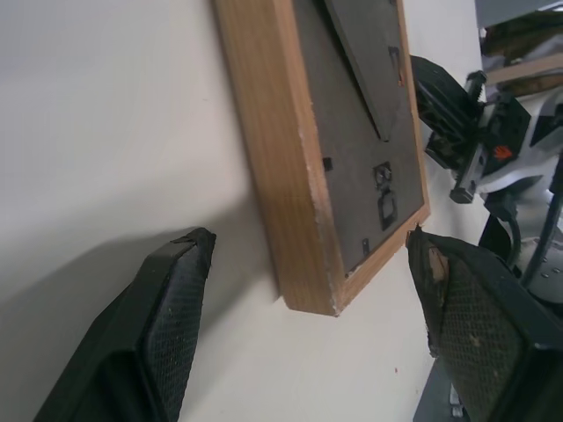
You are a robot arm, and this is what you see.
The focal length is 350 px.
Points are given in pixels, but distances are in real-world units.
Q: For the log: distance between point (399, 214) and point (398, 235)?
A: Around 10 millimetres
Q: What's the camera depth reading for point (400, 160)?
A: Around 173 millimetres
Q: Does point (101, 110) appear deeper in the image than point (398, 99)? Yes or no?
A: No
Q: Could you check which is nearer to the camera, point (398, 235) or point (471, 187)?
A: Point (398, 235)
Q: For point (399, 214) and point (341, 112), how much farther from the camera is the first?
A: Around 44 millimetres
Q: What's the length of the vector from point (341, 112) to point (471, 187)?
A: Around 145 millimetres
